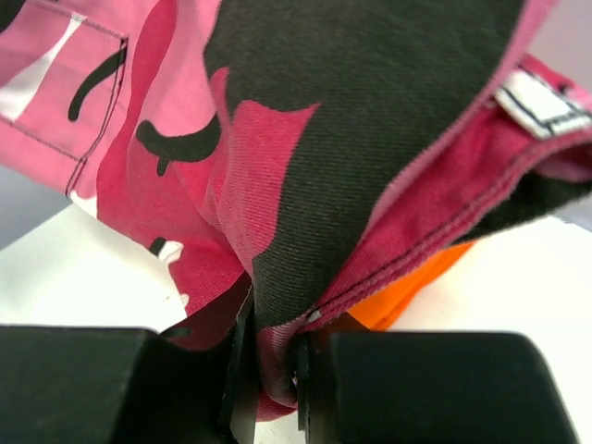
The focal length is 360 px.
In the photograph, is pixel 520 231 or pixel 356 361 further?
pixel 520 231

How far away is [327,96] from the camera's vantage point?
0.260ft

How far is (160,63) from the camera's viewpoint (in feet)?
0.602

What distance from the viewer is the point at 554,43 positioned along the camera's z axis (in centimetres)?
23.3

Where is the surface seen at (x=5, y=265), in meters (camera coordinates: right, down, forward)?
(-0.330, 0.042, 0.406)

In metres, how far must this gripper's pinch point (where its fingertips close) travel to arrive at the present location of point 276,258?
0.066

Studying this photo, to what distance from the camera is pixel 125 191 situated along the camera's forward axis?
7.65 inches

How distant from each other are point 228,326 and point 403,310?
232mm

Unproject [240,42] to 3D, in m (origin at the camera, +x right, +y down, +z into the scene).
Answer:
(-0.016, -0.053, 0.103)

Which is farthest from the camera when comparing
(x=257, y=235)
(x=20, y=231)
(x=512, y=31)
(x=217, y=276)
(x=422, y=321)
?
(x=20, y=231)

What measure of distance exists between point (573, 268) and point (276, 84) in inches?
11.73

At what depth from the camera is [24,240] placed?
42.6cm

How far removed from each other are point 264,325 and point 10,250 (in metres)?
0.465

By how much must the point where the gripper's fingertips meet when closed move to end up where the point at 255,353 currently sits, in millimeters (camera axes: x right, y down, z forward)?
(-5, 19, -48)

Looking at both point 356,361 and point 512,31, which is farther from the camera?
point 512,31

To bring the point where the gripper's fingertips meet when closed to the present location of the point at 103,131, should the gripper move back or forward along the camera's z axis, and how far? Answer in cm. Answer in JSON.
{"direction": "forward", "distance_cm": 5.8}

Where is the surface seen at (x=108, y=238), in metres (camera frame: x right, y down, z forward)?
(-0.208, 0.012, 0.398)

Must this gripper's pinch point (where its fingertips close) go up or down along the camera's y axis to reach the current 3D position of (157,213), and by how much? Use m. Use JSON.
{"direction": "up", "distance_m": 0.024}

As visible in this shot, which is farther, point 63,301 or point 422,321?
point 63,301

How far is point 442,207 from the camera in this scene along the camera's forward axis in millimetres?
73

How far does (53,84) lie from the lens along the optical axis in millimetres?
213

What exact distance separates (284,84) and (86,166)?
0.560 ft

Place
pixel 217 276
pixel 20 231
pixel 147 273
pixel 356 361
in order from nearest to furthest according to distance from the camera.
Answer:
1. pixel 356 361
2. pixel 217 276
3. pixel 147 273
4. pixel 20 231

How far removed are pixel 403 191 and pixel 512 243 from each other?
27.4 centimetres

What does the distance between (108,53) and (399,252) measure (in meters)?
0.207

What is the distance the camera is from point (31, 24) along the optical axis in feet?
0.673

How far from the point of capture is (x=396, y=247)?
0.077 meters
